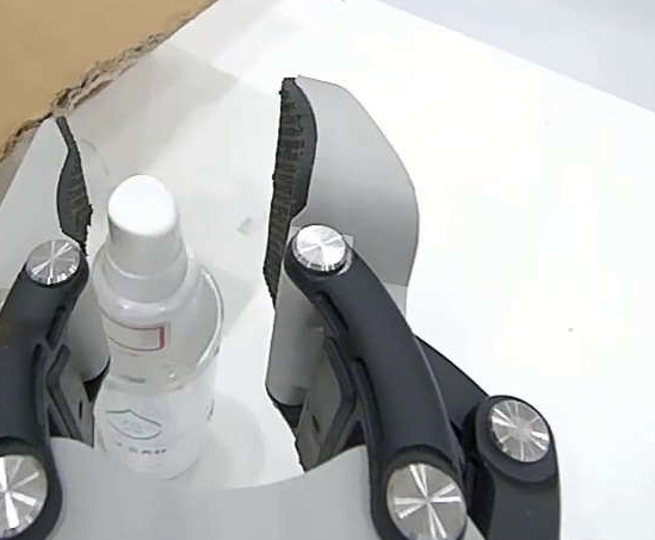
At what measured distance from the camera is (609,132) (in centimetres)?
37.4

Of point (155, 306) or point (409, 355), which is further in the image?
point (155, 306)

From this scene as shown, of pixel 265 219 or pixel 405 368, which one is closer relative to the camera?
pixel 405 368

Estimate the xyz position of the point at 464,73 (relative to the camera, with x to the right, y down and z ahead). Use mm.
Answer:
(85, -123, 382)

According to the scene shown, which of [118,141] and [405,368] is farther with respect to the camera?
[118,141]

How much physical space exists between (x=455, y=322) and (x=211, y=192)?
0.424 feet

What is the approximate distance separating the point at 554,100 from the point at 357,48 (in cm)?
13.1

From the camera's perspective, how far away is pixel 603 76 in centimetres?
159.6

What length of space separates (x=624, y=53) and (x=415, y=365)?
190.1 cm

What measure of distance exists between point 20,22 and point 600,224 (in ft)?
0.981

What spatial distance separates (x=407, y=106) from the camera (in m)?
0.353

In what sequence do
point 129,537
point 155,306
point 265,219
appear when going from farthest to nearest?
point 265,219
point 155,306
point 129,537

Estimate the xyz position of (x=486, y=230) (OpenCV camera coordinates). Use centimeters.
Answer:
(7.4, -1.8, 31.4)

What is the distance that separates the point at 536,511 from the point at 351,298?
33mm

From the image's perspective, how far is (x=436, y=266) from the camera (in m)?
0.295

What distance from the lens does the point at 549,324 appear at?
0.956 feet

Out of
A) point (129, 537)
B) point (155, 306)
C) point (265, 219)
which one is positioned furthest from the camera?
point (265, 219)

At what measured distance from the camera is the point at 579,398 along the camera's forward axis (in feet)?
0.902

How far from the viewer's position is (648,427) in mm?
274

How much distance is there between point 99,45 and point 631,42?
1931 millimetres

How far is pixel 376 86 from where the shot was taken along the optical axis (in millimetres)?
358

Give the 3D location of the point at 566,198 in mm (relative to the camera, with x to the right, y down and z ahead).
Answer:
(124, -36, 337)

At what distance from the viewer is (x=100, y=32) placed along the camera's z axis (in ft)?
0.443
